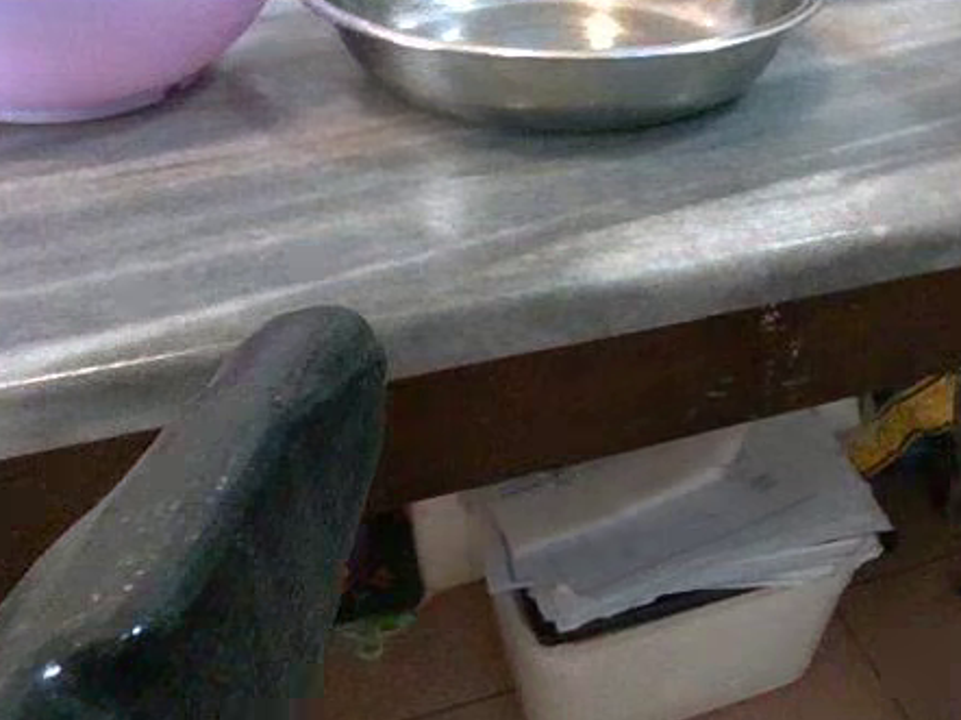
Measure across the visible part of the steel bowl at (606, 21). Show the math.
Physical span: about 13.1 cm
Opposite edges: (325, 21), (809, 21)
Span in pixels = 809 - 325 = 484 px
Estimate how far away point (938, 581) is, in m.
1.014
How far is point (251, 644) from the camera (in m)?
0.065
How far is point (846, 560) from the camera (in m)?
0.752
